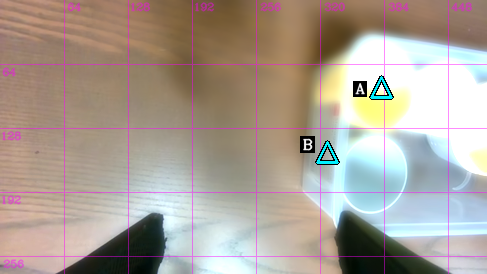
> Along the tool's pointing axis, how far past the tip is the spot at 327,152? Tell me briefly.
0.129m ahead.
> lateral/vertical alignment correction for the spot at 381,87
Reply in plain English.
0.136m to the right and 0.012m up to line up with the spot at 381,87.
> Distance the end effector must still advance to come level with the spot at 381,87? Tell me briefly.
Roughly 0.179m.
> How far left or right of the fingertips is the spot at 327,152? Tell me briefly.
0.074m to the right or so.
